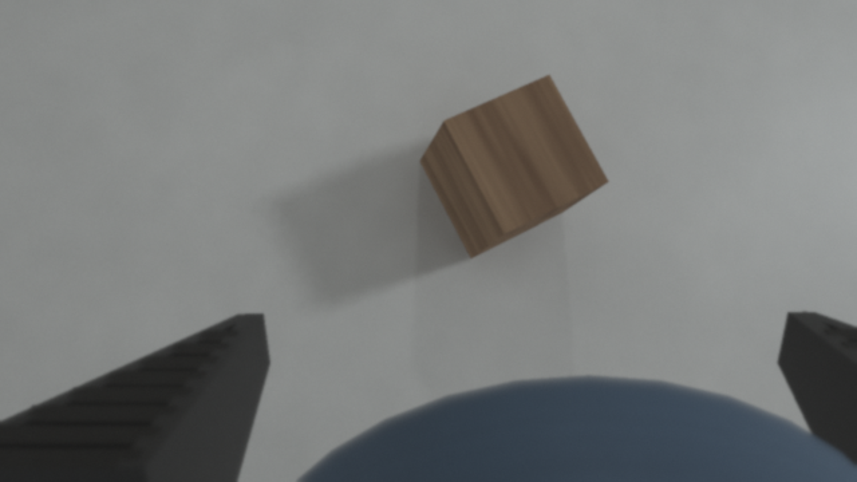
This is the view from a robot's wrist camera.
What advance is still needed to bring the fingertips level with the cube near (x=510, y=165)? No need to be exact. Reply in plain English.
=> The cube near (x=510, y=165) is 9 centimeters ahead.
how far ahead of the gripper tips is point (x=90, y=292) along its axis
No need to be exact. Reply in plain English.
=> Approx. 8 centimeters.
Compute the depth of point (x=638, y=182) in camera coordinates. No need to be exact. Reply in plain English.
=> I'd say 26 centimeters.
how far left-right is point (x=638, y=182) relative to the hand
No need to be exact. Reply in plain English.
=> My estimate is 5 centimeters to the right.
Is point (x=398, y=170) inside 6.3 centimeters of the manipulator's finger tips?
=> No
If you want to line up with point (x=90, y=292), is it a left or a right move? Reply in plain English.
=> Point (x=90, y=292)? left.
